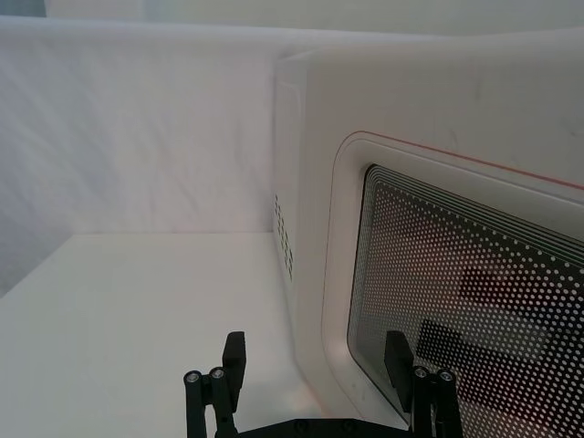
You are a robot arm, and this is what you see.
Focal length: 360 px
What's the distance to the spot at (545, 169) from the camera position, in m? 0.101 m
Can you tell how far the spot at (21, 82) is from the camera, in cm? 44.7 cm
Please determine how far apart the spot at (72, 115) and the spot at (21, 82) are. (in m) 0.065 m
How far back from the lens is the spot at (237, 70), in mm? 473 mm
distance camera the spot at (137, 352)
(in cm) 32.1 cm
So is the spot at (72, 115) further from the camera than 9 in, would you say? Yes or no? Yes
